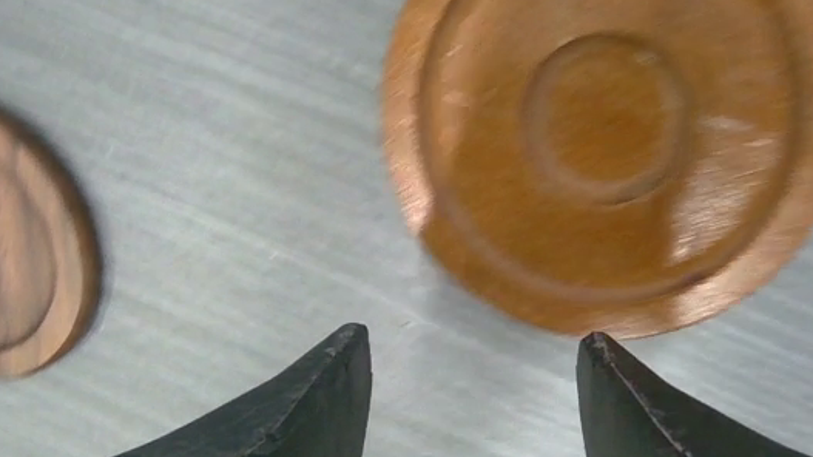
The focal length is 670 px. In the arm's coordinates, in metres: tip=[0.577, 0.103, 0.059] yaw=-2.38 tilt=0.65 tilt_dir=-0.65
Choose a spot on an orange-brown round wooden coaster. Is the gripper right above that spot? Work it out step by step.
Orange-brown round wooden coaster: at (617, 88)
Where the gripper would land: (486, 307)
Gap right in the image ~ 0.032 m
Gap up in the image ~ 0.057 m
Image right, in the arm's axes = (cos(yaw), sin(yaw)) = (cos(-2.38), sin(-2.38)) = (-0.724, -0.690)
Image up, in the arm's axes = (-sin(yaw), cos(yaw)) = (0.690, -0.724)
Move = gap right * image right + gap up * image up = 0.032 * (-0.724, -0.690) + 0.057 * (0.690, -0.724) = (0.016, -0.063) m
New position = tip + move = (0.577, 0.103) + (0.016, -0.063) = (0.593, 0.040) m
Distance to move = sqrt(0.016**2 + (-0.063)**2) = 0.065 m
Lined up (within 0.02 m)? 0.065 >= 0.02, so no
